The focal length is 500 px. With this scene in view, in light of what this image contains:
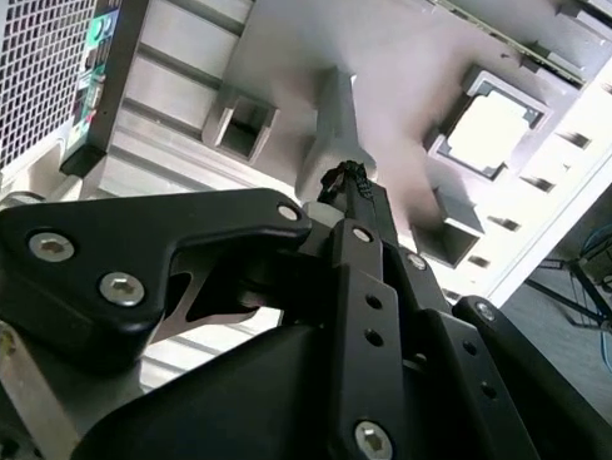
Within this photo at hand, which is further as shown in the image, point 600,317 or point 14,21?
point 600,317

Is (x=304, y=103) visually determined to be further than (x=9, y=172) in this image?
Yes

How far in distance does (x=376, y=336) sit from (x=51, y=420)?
0.052 metres

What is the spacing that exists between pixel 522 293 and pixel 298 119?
1.333m

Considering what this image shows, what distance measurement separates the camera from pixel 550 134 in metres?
0.343

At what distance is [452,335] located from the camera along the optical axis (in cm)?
9.8

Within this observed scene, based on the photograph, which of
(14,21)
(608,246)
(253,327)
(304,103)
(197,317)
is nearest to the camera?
(197,317)

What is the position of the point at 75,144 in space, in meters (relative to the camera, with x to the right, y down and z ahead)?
(-0.151, -0.056, 0.328)

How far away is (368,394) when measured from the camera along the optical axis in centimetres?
7.3

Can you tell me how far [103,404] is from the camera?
7.1cm

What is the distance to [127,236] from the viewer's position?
87 millimetres

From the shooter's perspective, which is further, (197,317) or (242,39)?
(242,39)

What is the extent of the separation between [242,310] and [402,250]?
48mm

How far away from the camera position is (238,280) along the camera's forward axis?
117 millimetres

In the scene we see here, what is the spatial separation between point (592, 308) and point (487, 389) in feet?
4.589

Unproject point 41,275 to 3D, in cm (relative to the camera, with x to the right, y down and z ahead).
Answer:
(-3.8, 0.7, 7.2)

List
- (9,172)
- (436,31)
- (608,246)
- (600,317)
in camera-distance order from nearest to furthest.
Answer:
(9,172)
(436,31)
(600,317)
(608,246)

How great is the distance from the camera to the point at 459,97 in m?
0.331

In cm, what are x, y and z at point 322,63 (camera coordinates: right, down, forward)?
(1.1, -10.8, 32.3)

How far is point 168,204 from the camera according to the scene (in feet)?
0.329

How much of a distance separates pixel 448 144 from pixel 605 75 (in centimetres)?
11.3

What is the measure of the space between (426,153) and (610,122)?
0.130m

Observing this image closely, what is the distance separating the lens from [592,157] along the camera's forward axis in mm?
357
